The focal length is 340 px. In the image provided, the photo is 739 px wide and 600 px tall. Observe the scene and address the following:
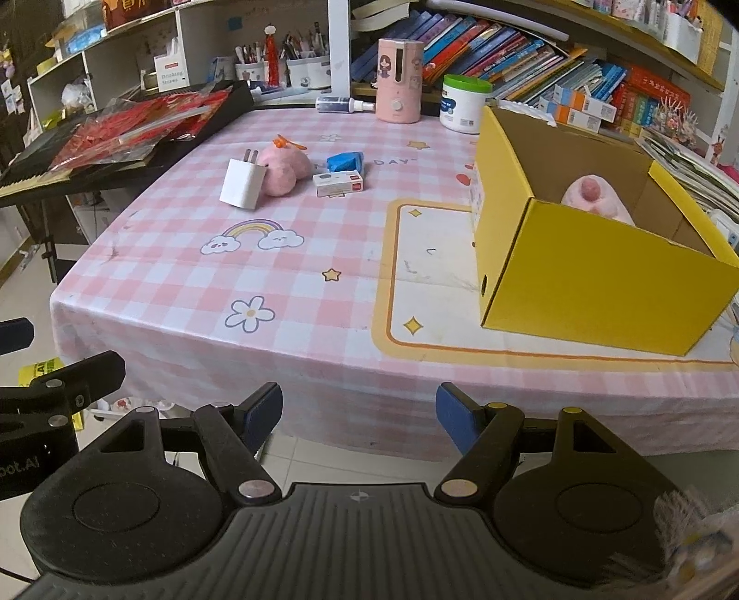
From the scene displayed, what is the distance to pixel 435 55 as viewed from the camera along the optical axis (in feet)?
1.910

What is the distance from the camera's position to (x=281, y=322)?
0.263 meters

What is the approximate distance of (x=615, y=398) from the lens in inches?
8.48

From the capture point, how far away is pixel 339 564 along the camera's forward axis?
0.039 metres

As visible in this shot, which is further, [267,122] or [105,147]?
[267,122]

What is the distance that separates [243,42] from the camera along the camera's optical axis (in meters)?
0.756

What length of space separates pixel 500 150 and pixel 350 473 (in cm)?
89.1

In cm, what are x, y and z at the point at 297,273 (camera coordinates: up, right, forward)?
(3.0, -5.2, 29.9)

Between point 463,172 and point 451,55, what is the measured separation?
374mm

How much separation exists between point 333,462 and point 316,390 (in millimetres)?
755

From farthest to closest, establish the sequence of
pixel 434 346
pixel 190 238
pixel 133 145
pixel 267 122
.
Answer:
pixel 267 122 → pixel 133 145 → pixel 190 238 → pixel 434 346

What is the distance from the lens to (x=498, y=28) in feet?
1.656

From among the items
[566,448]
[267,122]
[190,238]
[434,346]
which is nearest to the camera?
[566,448]

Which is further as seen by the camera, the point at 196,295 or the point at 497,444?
the point at 196,295

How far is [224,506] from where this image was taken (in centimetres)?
5.0

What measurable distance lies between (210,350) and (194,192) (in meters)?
0.259

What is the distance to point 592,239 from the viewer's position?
0.580 ft

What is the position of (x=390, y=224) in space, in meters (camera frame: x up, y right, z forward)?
(0.085, 0.035, 0.347)

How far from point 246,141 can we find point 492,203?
0.447m

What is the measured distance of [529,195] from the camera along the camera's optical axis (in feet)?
0.564

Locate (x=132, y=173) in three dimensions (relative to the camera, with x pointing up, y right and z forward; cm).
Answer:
(23.2, -38.9, 47.5)

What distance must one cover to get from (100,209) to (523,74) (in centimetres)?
141.1

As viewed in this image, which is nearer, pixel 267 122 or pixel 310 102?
pixel 267 122
